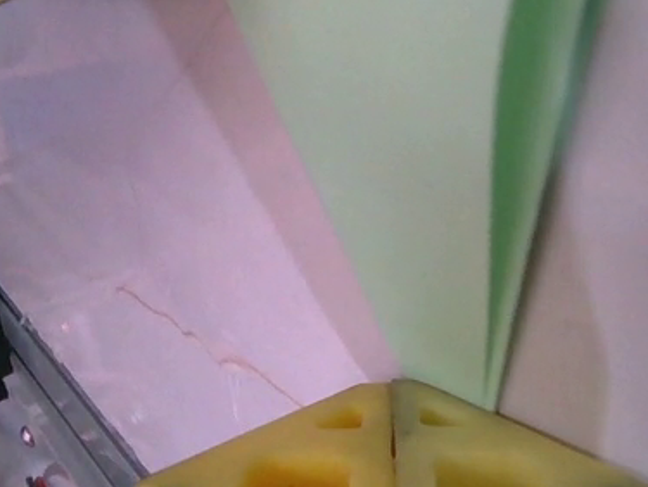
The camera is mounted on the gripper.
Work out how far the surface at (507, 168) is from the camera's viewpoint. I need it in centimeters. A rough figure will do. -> Approx. 7 centimeters.
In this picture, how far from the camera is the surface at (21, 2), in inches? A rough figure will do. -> Approx. 6 inches.
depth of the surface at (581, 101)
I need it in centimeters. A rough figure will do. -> Approx. 6 centimeters.
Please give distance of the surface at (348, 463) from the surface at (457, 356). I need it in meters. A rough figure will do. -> Approx. 0.02 meters.
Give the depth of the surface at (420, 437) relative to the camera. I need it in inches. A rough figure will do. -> Approx. 3 inches.
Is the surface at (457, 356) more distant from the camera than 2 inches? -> Yes.
